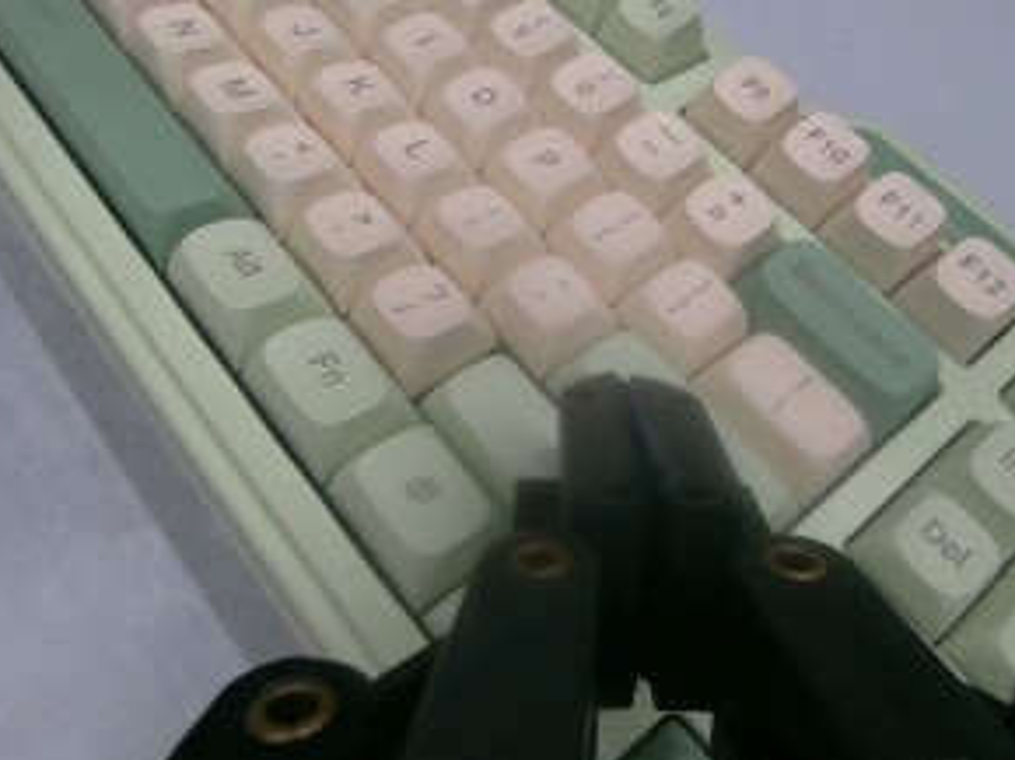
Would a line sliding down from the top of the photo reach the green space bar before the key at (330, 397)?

Yes.

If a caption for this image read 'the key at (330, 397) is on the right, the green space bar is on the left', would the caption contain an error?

No.

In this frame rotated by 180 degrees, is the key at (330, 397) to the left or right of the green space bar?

Left.

